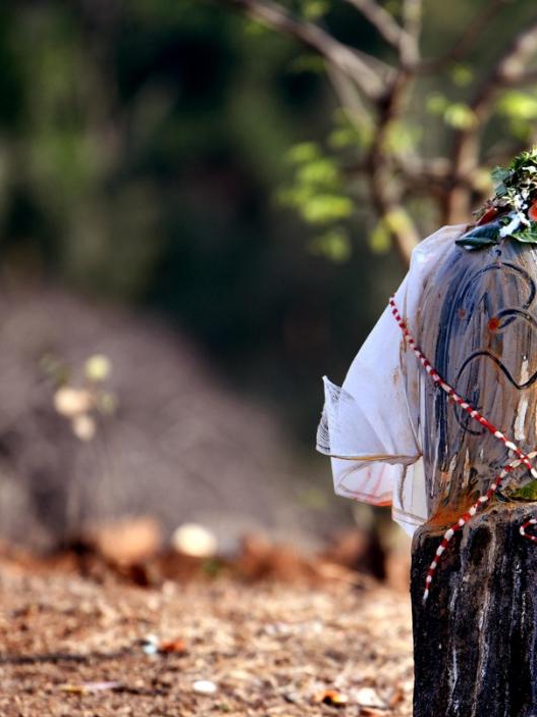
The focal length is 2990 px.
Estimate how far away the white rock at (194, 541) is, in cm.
2090.6
